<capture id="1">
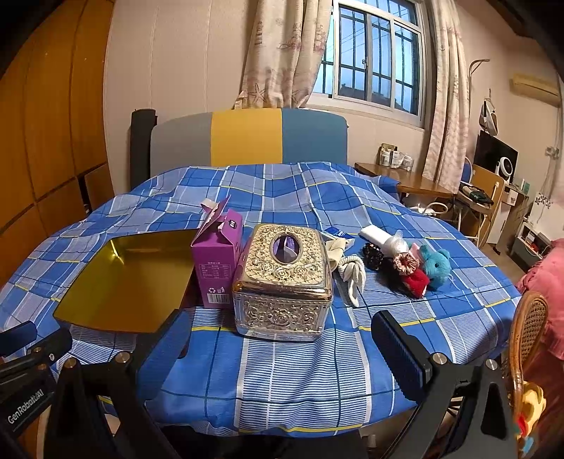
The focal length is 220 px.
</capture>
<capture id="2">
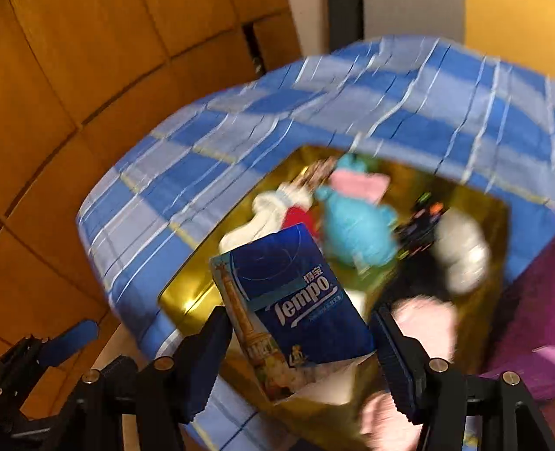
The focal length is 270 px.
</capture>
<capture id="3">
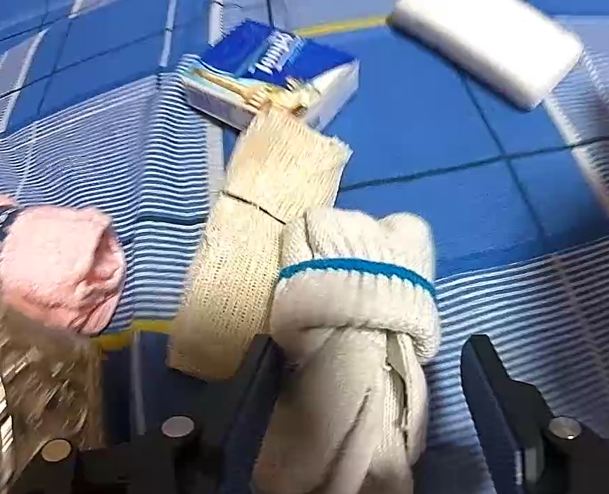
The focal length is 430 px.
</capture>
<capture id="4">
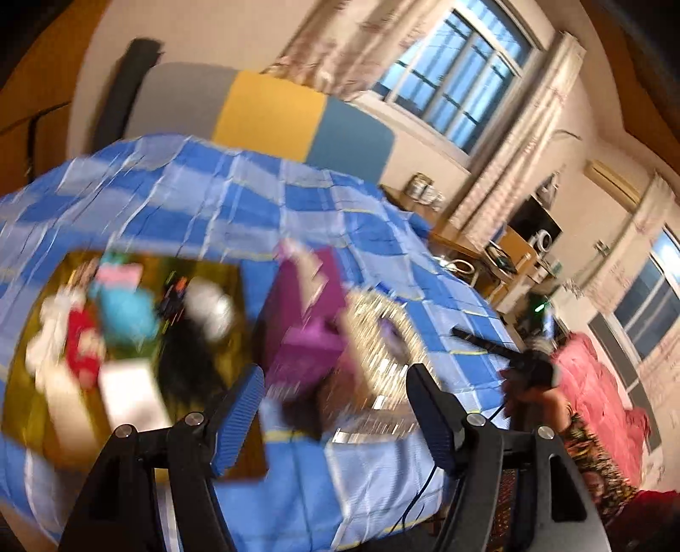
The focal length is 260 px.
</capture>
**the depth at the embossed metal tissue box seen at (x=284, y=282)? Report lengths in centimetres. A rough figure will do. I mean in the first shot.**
roughly 24 centimetres

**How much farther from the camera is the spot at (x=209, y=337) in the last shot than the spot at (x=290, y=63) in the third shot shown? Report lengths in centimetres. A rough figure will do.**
7 centimetres

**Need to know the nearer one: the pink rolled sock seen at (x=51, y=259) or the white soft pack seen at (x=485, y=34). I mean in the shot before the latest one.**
the pink rolled sock

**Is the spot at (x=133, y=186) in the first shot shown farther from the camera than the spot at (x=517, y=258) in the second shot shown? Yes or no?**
yes

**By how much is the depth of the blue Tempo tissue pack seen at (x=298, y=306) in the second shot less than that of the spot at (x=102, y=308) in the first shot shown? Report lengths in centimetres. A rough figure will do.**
19 centimetres

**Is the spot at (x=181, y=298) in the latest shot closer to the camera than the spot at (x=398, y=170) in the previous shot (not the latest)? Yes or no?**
no

